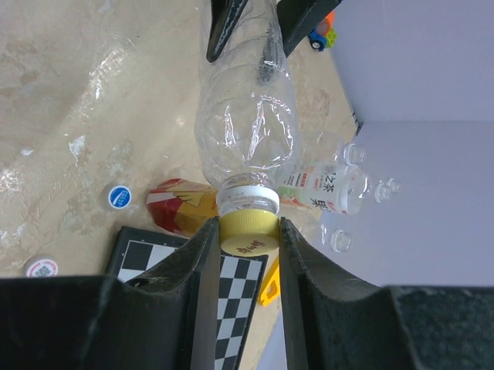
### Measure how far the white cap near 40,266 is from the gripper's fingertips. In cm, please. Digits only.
27.9

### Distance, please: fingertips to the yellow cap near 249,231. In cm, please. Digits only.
1.6

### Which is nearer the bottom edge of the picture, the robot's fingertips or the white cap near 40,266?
the white cap near 40,266

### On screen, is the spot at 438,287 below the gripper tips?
yes

